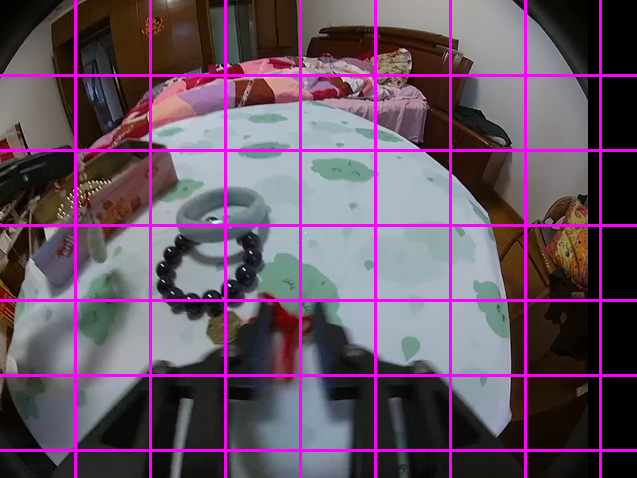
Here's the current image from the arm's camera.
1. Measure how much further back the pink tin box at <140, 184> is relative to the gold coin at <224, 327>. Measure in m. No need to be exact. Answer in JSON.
{"answer_m": 0.07}
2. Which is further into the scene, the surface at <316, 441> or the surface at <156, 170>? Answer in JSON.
{"answer": "surface at <156, 170>"}
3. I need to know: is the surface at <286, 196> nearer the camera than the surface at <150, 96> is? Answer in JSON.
{"answer": true}
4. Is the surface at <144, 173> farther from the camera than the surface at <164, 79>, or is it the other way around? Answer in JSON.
{"answer": "surface at <164, 79>"}
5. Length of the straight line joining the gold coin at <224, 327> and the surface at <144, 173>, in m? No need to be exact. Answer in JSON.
{"answer_m": 0.19}
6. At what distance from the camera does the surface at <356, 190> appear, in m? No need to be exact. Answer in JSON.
{"answer_m": 0.20}
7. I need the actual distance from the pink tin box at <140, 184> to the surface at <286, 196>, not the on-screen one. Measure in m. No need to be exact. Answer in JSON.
{"answer_m": 0.16}
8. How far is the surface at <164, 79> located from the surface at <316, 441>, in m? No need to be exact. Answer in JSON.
{"answer_m": 3.62}
